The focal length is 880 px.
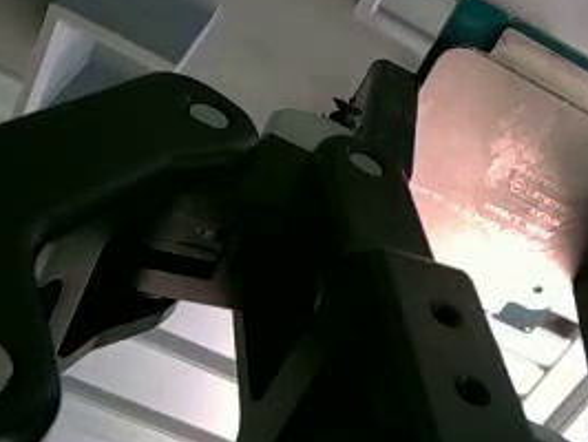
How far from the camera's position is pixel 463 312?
8.7cm

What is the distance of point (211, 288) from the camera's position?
0.359 feet

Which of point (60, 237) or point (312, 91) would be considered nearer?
point (60, 237)

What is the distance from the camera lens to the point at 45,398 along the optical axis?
0.229 feet

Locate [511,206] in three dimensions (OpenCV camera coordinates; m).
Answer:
(0.037, -0.002, 0.145)

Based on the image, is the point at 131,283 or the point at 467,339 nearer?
the point at 467,339

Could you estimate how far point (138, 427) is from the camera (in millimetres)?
363

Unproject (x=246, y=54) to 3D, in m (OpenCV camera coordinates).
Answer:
(-0.013, -0.049, 0.265)

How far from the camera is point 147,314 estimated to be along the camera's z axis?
10.7 cm

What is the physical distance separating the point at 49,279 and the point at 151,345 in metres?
0.252

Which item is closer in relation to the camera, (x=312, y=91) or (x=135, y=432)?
(x=312, y=91)

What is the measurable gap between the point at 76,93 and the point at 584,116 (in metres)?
0.165

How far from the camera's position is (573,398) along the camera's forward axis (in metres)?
0.325

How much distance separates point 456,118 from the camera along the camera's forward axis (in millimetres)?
139

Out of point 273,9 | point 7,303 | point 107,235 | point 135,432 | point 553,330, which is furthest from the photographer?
point 135,432

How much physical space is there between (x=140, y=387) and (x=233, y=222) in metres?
0.256

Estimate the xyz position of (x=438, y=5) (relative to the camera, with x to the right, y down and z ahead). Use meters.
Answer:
(0.039, -0.059, 0.237)

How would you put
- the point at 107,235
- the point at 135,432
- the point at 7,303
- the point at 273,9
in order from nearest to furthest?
the point at 7,303 → the point at 107,235 → the point at 273,9 → the point at 135,432

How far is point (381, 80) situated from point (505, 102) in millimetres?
20

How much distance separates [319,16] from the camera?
0.255 m

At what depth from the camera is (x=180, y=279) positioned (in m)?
0.108

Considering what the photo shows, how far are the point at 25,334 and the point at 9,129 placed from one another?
0.097 ft

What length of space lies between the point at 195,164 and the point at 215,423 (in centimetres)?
26.9
